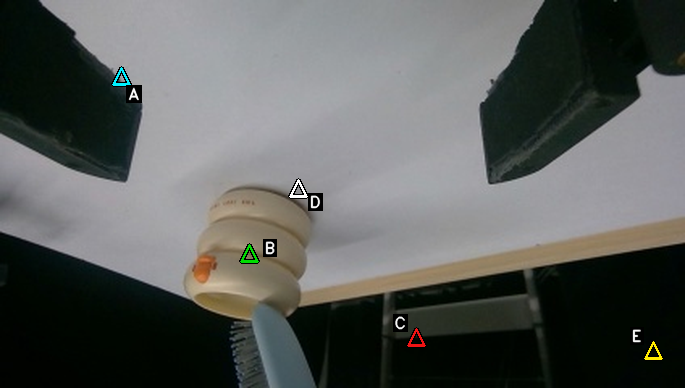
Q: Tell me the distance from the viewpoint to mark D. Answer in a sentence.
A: The estimated depth of mark D from the camera is 325 mm.
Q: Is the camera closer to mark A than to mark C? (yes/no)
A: yes
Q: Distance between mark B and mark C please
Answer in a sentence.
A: The distance separating mark B and mark C is roughly 1656 mm.
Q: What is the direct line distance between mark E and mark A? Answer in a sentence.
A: Measured point to point, mark E and mark A are 1435 mm apart.
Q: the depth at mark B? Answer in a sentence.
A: Along the camera's viewing axis, mark B is 292 mm out.
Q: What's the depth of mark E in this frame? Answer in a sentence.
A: From the lens, mark E is about 1029 mm away.
